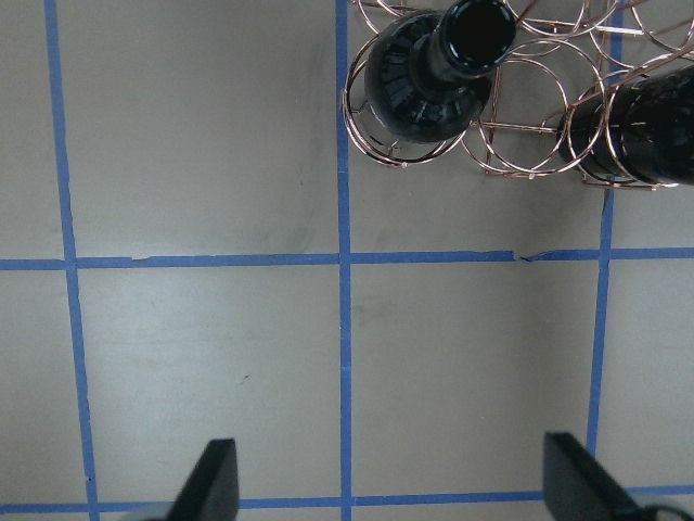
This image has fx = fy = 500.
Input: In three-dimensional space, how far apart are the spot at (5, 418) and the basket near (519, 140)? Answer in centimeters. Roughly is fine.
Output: 53cm
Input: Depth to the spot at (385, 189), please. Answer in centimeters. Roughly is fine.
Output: 44cm
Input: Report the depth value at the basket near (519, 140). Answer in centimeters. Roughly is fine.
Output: 44cm
